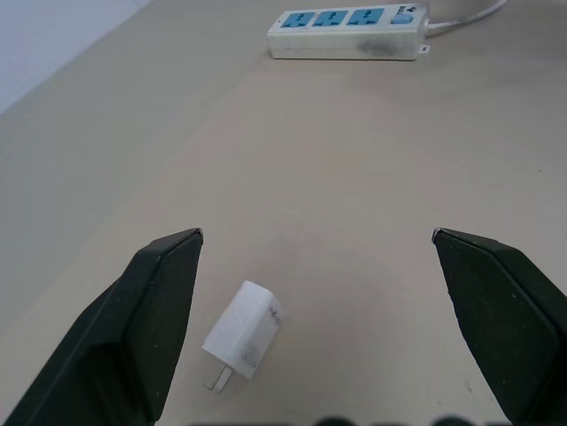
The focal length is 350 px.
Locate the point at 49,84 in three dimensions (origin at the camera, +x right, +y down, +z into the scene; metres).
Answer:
(-0.359, -0.198, 0.534)

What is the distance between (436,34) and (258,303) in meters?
0.335

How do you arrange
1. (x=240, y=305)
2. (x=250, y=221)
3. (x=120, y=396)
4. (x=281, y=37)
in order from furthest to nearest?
(x=281, y=37)
(x=250, y=221)
(x=240, y=305)
(x=120, y=396)

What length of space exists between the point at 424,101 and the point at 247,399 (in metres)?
0.271

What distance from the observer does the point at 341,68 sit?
0.367 meters

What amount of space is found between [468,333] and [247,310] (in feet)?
0.403

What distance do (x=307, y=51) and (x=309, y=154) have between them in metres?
0.158

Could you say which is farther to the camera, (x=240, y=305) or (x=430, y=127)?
(x=430, y=127)

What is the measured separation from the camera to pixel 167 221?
287mm

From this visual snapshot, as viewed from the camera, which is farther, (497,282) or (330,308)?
(330,308)

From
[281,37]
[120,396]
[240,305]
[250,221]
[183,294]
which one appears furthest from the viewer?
[281,37]

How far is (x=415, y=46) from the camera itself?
1.101 feet

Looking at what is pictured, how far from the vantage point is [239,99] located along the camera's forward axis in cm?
37.5

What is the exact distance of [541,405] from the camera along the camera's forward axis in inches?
2.46

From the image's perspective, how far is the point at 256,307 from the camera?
0.617ft

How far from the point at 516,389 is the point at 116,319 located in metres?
0.077

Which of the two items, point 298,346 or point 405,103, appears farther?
point 405,103

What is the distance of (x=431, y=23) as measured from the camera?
0.371m

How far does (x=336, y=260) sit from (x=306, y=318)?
43 mm

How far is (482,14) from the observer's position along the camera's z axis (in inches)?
14.14

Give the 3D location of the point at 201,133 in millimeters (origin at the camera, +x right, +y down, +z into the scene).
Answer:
(-81, -79, 352)

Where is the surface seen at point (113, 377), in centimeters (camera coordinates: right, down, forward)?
(-2.9, 2.8, 6.0)

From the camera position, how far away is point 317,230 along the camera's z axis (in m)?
0.247
